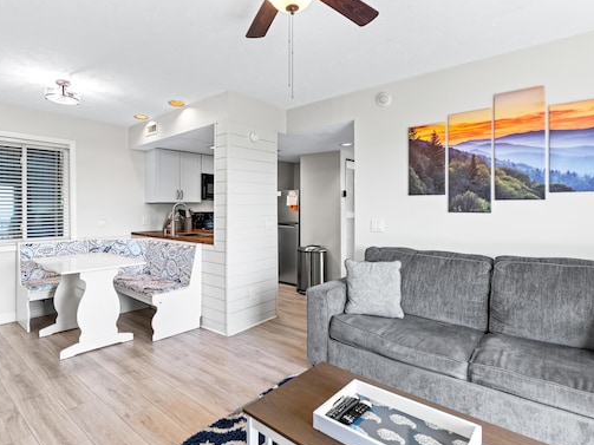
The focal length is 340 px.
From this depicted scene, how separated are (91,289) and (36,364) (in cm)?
69

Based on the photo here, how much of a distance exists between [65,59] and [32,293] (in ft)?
7.64

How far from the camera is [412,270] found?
106 inches

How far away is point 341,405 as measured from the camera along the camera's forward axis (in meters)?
1.34

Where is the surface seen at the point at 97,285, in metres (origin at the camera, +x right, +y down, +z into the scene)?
(-1.82, 0.57, 3.05)

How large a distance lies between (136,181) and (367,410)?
4.54 metres

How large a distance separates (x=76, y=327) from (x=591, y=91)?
4.91 m

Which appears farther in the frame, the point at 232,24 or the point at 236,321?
the point at 236,321

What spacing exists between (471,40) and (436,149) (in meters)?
0.83

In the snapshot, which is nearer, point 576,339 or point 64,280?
point 576,339

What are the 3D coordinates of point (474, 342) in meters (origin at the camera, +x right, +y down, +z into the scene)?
(1.07, 0.73, 2.12)

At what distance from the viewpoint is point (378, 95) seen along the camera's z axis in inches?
130

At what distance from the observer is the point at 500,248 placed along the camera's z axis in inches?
108

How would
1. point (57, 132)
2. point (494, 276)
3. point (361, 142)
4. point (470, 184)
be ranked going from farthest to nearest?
1. point (57, 132)
2. point (361, 142)
3. point (470, 184)
4. point (494, 276)

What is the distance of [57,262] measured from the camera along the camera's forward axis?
309cm

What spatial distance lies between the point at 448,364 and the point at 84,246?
4224mm

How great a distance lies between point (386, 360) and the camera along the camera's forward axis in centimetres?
221

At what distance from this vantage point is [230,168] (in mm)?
3455

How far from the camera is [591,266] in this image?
217 centimetres

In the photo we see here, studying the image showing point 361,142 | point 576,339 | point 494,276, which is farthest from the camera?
point 361,142

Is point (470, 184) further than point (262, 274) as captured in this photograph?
No

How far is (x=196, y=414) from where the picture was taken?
207 centimetres

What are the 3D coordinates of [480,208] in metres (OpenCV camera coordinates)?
(1.46, -0.11, 2.81)
